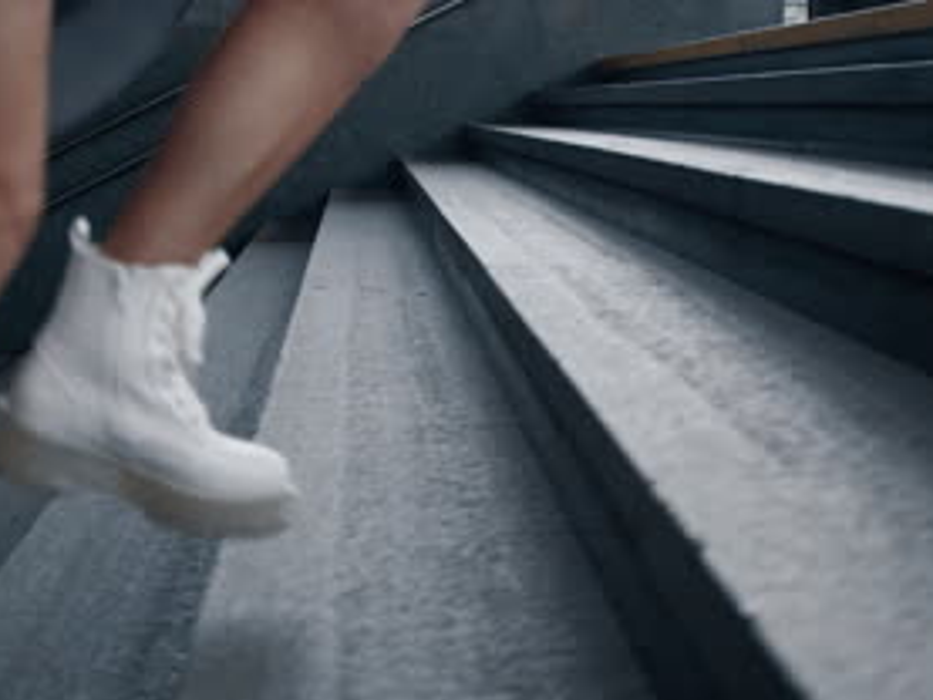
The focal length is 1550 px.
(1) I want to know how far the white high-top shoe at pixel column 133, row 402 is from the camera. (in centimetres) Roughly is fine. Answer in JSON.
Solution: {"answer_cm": 129}
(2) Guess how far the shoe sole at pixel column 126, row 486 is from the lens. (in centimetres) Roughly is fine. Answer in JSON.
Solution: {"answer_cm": 132}
